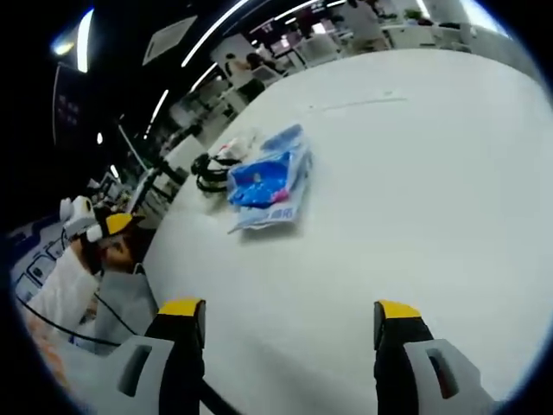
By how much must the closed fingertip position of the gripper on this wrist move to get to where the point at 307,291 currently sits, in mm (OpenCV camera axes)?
(10, 22, 47)

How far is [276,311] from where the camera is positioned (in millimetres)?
179

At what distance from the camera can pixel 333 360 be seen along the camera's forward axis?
0.397 feet

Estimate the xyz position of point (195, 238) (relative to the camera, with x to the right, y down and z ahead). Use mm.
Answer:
(-196, 49, 358)

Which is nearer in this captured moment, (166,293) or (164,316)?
(164,316)

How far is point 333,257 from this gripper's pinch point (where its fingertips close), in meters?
0.07

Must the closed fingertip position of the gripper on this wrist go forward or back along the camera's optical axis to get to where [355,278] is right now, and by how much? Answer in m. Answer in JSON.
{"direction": "forward", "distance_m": 0.028}

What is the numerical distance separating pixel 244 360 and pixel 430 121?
42.0 centimetres

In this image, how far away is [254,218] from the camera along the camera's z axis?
0.850 feet

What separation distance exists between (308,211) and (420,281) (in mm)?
156

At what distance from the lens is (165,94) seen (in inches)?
128.33

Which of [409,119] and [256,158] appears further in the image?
[256,158]

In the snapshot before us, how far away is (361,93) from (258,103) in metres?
0.57

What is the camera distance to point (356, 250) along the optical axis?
0.561 feet

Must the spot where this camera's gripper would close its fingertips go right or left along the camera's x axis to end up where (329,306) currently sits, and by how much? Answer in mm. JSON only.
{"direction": "right", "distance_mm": 29}

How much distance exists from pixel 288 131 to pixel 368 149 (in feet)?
0.53

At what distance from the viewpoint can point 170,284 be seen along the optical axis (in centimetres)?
32.6

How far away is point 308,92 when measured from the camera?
0.49 meters

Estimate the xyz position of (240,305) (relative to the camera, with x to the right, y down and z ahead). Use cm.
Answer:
(-5.8, 11.4, 20.6)

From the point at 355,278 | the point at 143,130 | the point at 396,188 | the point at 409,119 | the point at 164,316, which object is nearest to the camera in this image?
the point at 164,316

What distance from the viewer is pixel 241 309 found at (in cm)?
20.3

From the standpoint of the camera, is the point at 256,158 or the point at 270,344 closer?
the point at 270,344

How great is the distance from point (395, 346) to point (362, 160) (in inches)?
8.92

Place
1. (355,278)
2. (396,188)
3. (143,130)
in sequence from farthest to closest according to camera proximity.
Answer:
(143,130) → (396,188) → (355,278)

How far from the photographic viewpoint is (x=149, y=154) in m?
0.63

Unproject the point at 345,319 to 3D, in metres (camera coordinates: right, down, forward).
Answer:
(0.053, 0.093, 0.140)

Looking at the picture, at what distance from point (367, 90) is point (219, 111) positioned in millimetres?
4960
